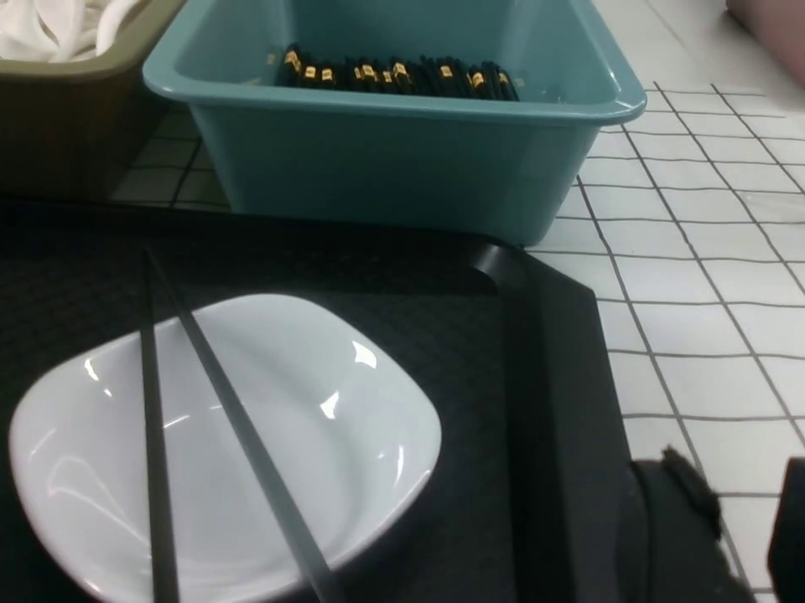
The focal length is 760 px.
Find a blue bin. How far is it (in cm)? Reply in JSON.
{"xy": [449, 164], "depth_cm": 36.7}
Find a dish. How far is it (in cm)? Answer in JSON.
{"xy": [340, 411], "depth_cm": 28.3}
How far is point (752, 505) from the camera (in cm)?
28.7
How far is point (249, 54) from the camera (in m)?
0.49
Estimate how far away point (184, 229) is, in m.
0.39
